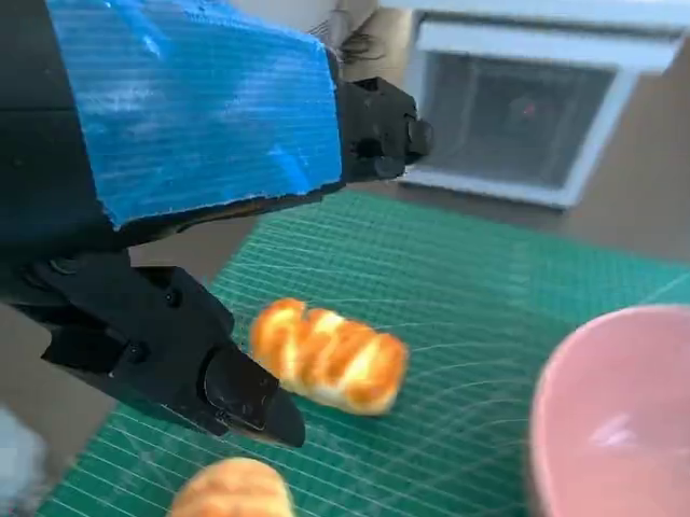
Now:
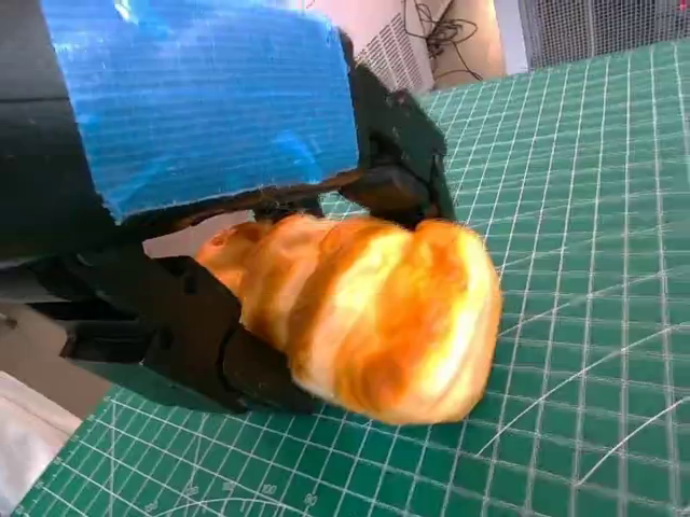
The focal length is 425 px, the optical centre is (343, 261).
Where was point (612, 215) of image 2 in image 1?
[437, 315]
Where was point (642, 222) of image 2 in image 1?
[446, 322]
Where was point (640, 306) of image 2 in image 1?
[436, 358]
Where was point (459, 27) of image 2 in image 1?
[371, 44]
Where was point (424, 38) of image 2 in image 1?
[341, 45]
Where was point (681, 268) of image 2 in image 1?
[453, 346]
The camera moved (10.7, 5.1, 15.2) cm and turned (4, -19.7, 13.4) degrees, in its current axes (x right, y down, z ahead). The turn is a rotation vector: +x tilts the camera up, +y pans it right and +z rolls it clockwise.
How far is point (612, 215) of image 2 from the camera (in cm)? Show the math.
Same point in image 1: (437, 315)
Lens distortion: small
Without the rotation = (437, 315) rotated by (-4, 19.7, -13.4) degrees = (627, 310)
Shift in y = 310 − 215 = 95 px
Pixels from centre = 310 − 261 = 49 px
Depth = (focal length × move down − pixels from centre × move ahead) ÷ shift = (425 × 5.1 − 49 × 15.2) ÷ 95 = (2167.5 − 744.8) ÷ 95 = 1422.7 ÷ 95 = 15.0 cm
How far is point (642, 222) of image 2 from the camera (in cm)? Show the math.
Same point in image 1: (446, 322)
Lens distortion: small
Without the rotation = (446, 322) rotated by (-4, 19.7, -13.4) degrees = (642, 316)
Shift in y = 316 − 222 = 94 px
Pixels from centre = 316 − 261 = 55 px
Depth = (focal length × move down − pixels from centre × move ahead) ÷ shift = (425 × 5.1 − 55 × 15.2) ÷ 94 = (2167.5 − 836) ÷ 94 = 1331.5 ÷ 94 = 14.2 cm
